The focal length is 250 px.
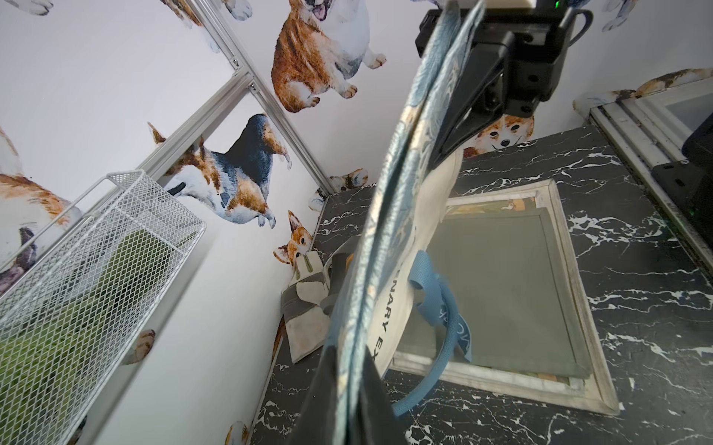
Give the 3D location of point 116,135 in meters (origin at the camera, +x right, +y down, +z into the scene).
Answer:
(-0.382, -0.127, 0.409)

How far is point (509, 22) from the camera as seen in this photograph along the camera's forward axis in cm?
16.7

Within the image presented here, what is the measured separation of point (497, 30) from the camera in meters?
0.167

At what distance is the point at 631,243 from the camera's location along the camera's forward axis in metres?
0.384

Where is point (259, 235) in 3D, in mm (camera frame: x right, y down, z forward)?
(-223, 43, 622)

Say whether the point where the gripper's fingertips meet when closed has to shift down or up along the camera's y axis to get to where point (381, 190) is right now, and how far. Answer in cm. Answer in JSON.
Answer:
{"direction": "up", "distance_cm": 5.9}

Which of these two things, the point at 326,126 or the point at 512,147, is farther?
the point at 326,126

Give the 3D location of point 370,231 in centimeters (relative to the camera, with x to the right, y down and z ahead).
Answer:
(0.7, 0.4, 8.1)

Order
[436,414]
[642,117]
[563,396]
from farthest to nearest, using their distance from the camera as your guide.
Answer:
[642,117], [436,414], [563,396]

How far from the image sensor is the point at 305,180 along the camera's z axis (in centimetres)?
81.4

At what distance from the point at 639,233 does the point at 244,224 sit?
0.729m

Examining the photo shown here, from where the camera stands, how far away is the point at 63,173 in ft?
1.146

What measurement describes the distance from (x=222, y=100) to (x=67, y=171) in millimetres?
302

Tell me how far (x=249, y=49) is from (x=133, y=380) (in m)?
0.679

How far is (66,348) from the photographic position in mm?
247

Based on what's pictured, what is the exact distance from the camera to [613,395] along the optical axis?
290 mm

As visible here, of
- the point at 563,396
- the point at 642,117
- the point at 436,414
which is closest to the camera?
the point at 563,396

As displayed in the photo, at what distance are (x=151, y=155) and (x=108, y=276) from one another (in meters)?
0.228

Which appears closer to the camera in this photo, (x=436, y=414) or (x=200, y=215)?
(x=436, y=414)

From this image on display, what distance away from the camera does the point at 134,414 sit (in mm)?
369

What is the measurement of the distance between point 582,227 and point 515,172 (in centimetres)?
17.5

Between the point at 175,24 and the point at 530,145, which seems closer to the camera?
the point at 175,24

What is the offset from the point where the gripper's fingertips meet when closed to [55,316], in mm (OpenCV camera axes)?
(-289, 41, 149)

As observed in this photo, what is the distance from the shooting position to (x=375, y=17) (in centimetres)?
53.0

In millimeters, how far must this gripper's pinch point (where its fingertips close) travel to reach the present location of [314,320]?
495

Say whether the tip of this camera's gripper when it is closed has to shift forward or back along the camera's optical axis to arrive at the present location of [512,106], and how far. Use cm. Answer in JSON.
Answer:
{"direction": "forward", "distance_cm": 10.1}

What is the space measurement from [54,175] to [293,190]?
1.582 ft
